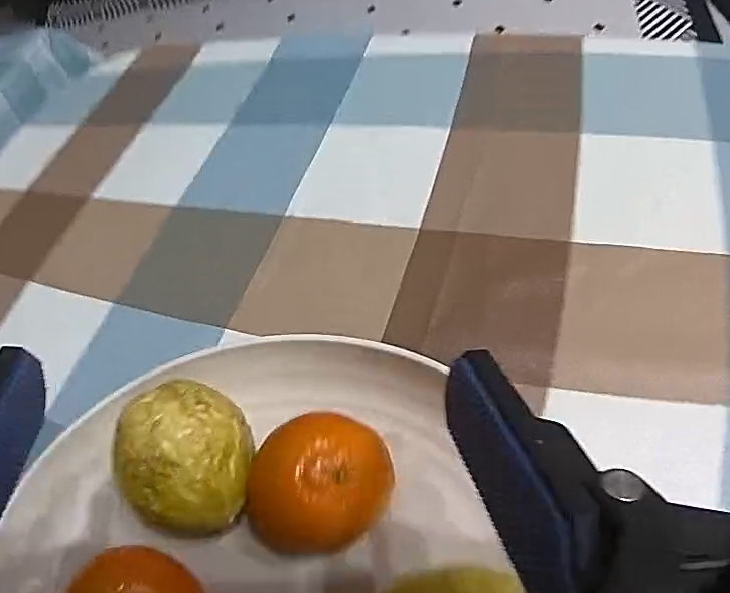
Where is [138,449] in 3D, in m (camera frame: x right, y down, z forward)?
(-0.066, 0.048, 0.173)

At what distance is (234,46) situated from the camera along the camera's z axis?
0.40 meters

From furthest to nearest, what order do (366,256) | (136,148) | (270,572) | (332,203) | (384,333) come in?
(136,148)
(332,203)
(366,256)
(384,333)
(270,572)

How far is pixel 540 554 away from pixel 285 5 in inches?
59.17

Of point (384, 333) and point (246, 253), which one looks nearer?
point (384, 333)

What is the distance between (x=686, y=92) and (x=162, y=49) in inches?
14.48

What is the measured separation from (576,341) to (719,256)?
0.07 meters

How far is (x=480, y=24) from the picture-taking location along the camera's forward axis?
1.13 meters

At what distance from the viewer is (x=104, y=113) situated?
388 millimetres

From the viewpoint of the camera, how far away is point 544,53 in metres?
0.32

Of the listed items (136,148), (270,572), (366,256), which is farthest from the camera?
(136,148)

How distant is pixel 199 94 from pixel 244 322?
0.627 ft

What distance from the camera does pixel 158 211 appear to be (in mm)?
310

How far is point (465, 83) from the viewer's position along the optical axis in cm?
31.6

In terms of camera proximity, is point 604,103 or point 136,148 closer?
point 604,103

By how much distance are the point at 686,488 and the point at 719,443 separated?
1.9 cm

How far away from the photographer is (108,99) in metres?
0.40

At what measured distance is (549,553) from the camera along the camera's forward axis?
82 millimetres

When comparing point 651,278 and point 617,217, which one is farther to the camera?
point 617,217

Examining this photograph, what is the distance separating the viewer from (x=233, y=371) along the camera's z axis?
21.5 cm

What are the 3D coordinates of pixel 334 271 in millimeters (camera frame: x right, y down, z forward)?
(-13, -11, 260)

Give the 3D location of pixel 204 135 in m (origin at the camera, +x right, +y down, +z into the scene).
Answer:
(-0.092, -0.093, 0.342)

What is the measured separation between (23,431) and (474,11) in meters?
1.26
